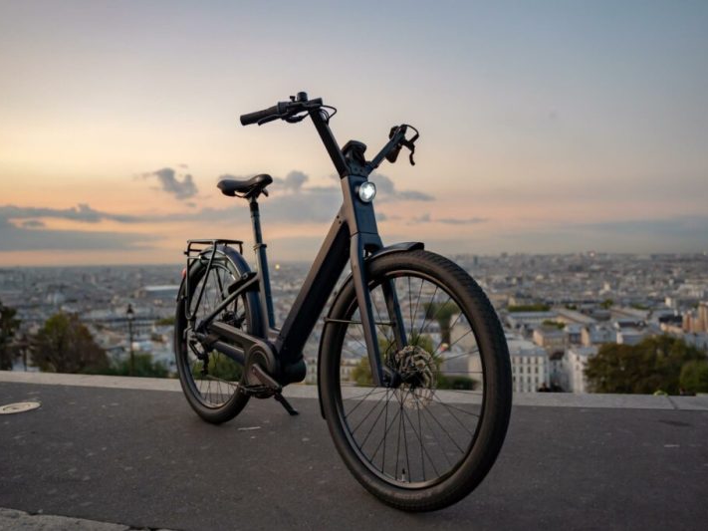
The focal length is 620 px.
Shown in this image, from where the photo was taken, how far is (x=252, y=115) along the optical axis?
2.69 meters

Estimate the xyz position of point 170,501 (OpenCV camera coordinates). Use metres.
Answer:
(-0.67, 0.86, 2.25)

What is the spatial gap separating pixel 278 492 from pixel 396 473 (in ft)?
1.55

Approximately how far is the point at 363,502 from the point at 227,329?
1.30m

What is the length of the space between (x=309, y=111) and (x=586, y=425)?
208 centimetres

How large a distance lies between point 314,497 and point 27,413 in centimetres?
229

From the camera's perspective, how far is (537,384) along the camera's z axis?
78.4 metres

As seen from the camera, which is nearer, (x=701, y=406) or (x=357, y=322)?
(x=357, y=322)

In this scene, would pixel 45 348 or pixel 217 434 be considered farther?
pixel 45 348

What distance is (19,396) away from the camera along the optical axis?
4180 mm

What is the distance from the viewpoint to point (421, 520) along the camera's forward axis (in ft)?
6.62

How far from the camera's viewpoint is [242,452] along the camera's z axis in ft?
9.21

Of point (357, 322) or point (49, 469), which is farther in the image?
point (49, 469)

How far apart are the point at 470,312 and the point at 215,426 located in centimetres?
191

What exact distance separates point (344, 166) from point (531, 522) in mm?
1399

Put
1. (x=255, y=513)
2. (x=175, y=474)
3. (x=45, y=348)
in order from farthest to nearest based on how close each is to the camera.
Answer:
(x=45, y=348), (x=175, y=474), (x=255, y=513)

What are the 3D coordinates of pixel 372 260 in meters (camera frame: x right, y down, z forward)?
(0.07, -0.02, 2.24)

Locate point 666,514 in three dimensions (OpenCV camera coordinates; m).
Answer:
(1.03, 0.82, 2.01)

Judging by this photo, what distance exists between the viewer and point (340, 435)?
7.67 ft

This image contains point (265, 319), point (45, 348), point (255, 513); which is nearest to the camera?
point (255, 513)

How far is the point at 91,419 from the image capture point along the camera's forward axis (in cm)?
350

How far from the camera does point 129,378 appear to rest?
4.72 meters

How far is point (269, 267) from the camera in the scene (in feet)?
10.3
